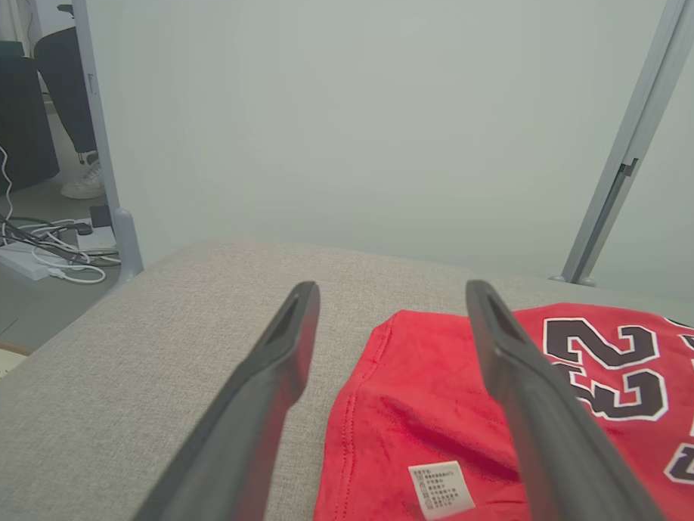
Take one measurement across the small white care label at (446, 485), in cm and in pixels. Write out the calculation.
True span ≈ 2.5 cm
Edge pixels: (417, 495), (464, 480)
Span in pixels = √((464 - 417)² + (495 - 480)²) = 49 px
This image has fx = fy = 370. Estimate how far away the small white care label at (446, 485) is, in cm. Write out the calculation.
Depth = focal length × true span / span in pixels = 370 × 2.5 / 49 = 18.9 cm
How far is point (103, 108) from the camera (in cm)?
68.7
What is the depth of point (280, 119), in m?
0.68
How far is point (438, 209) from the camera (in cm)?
74.2
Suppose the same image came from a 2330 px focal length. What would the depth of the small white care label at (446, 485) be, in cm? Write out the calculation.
Depth = focal length × true span / span in pixels = 2330 × 2.5 / 49 = 118.9 cm
